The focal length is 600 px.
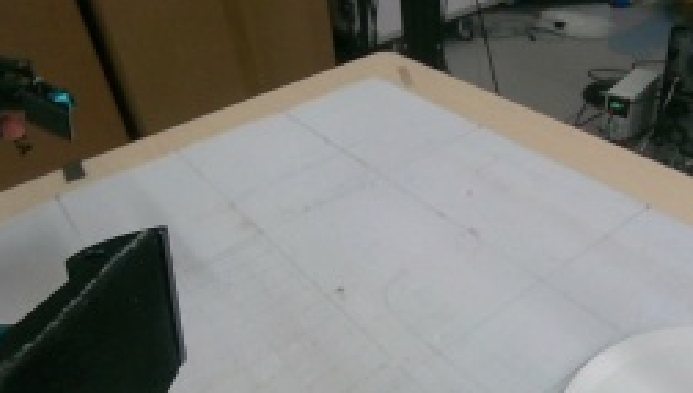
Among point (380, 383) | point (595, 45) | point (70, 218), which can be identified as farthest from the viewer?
point (595, 45)

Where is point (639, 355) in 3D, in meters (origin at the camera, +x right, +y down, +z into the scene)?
(0.174, 0.095, 0.336)

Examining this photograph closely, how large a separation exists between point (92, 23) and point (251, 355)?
70.52 inches

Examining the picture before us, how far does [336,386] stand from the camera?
1.213 ft

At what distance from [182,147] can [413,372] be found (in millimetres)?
433

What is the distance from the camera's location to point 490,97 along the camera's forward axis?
0.714m

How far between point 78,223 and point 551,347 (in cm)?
42.9

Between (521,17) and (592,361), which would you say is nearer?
(592,361)

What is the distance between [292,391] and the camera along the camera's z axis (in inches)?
14.62

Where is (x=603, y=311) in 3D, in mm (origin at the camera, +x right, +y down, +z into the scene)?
(173, 77, 384)

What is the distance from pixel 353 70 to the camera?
0.824 metres

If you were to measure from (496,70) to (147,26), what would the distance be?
1.276 metres

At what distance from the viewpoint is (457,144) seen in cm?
59.7

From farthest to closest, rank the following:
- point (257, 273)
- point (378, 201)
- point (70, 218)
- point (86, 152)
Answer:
point (86, 152) → point (70, 218) → point (378, 201) → point (257, 273)

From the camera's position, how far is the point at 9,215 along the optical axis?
618 millimetres

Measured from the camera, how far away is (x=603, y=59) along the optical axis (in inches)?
90.99

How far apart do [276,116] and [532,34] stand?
7.239ft

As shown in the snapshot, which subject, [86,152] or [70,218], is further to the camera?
[86,152]

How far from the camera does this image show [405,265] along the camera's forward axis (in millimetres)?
455

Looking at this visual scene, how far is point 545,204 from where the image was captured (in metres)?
0.494

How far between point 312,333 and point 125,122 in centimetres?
180.9

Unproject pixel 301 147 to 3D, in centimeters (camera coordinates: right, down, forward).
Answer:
(-4.5, -5.1, 63.0)

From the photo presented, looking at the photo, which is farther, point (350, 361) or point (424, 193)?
point (424, 193)
